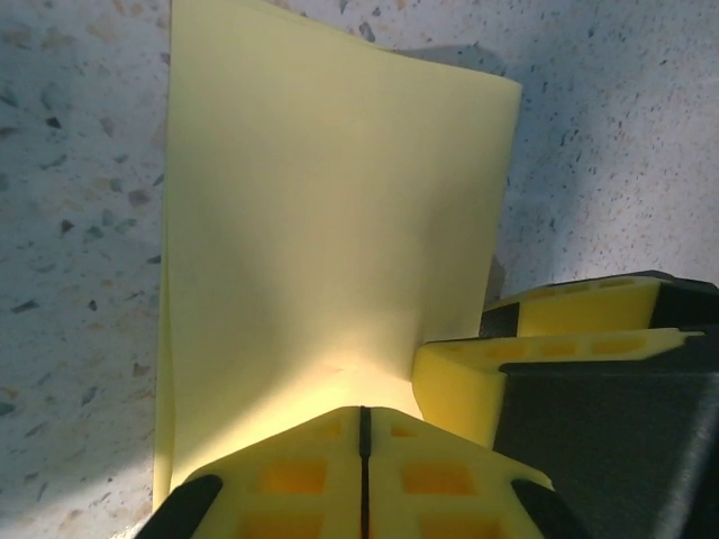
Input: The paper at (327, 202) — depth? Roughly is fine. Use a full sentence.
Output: The range from the camera to the paper at (327, 202) is 10 cm.
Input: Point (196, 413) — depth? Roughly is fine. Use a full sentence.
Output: The range from the camera to point (196, 413) is 9 cm.
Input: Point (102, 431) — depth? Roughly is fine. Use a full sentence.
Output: The range from the camera to point (102, 431) is 8 cm.
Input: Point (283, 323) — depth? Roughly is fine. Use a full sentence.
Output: The range from the camera to point (283, 323) is 10 cm.
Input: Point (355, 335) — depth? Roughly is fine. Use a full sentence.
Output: The range from the camera to point (355, 335) is 12 cm.
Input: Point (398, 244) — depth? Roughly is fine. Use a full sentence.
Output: The range from the camera to point (398, 244) is 12 cm.
